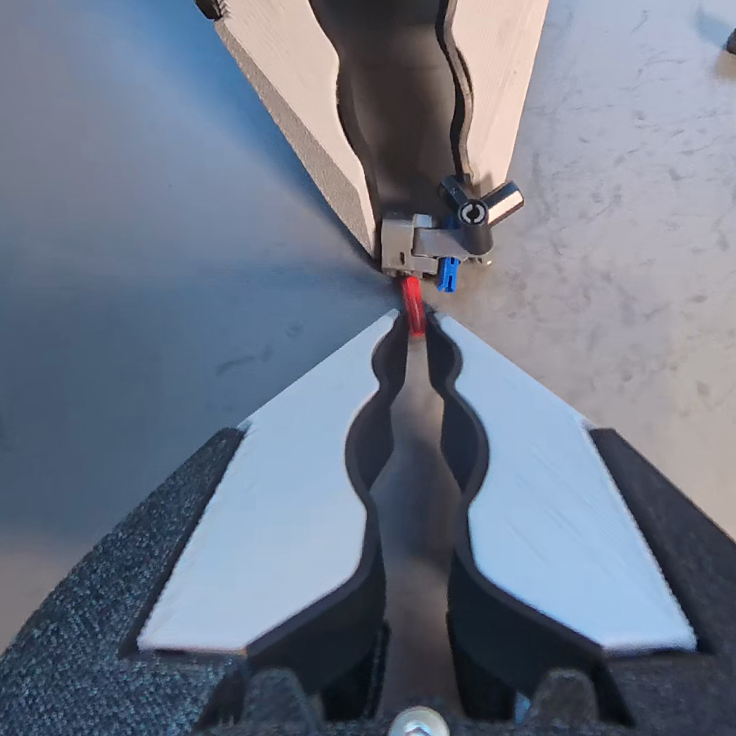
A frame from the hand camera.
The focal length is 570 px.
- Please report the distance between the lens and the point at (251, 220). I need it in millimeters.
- 169 millimeters
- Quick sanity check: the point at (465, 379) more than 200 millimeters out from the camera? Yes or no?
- no
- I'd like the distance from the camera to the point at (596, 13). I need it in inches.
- 6.5 inches
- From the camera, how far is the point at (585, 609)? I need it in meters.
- 0.065 meters
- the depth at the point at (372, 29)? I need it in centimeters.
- 17.5 centimeters
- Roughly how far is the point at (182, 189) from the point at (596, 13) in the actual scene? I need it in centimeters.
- 13.4 centimeters
